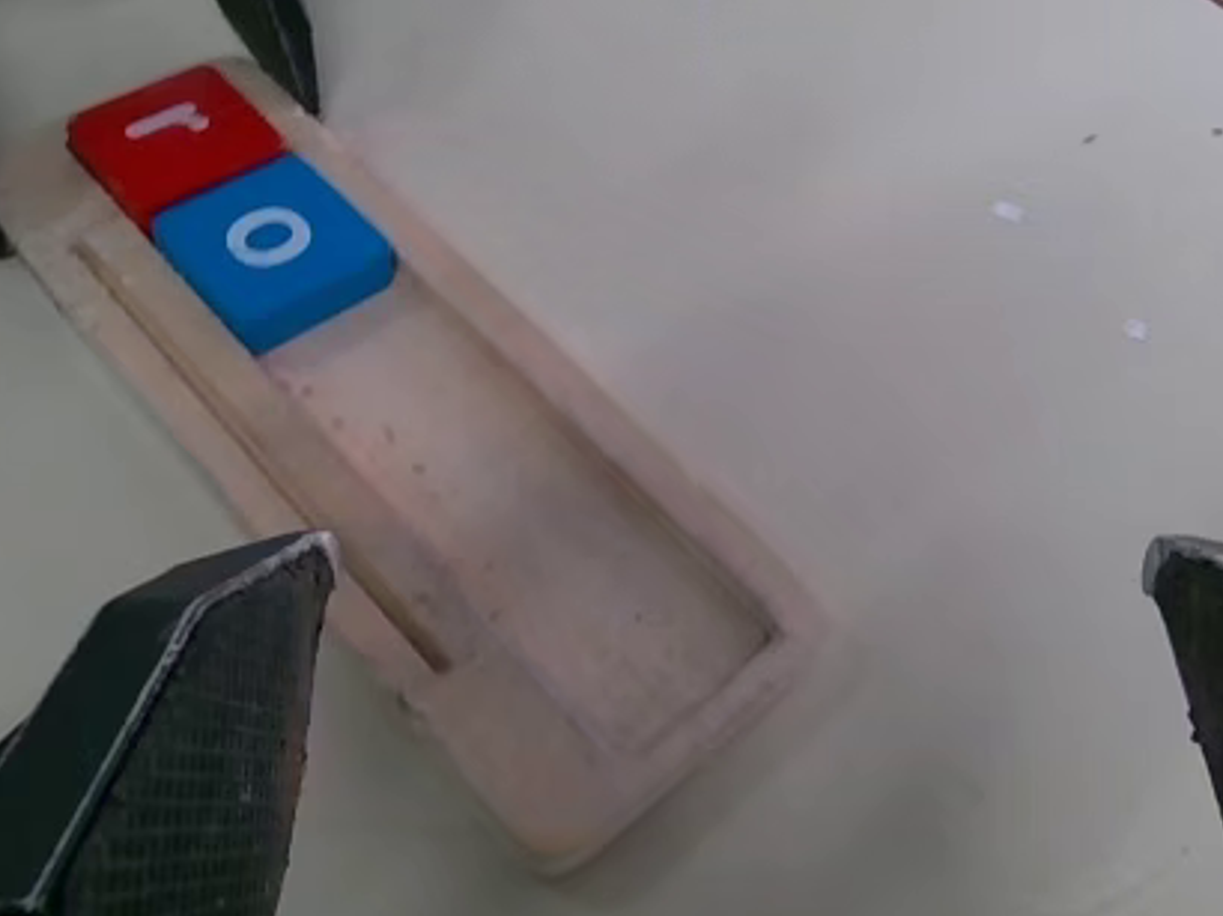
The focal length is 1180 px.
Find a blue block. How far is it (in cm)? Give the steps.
Position in the image: (275, 249)
Endpoints: (196, 292), (351, 208)
Span in the image = √((351 - 196)² + (292 - 208)²) = 176 px
Real span ≈ 3.0 cm
Depth = focal length × real span / span in the image = 1180 × 3.0 / 176 = 20.1 cm
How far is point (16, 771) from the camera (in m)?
0.064
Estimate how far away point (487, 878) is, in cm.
14.8
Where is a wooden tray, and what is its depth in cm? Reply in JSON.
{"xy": [574, 616], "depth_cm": 17.2}
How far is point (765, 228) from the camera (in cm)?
21.1
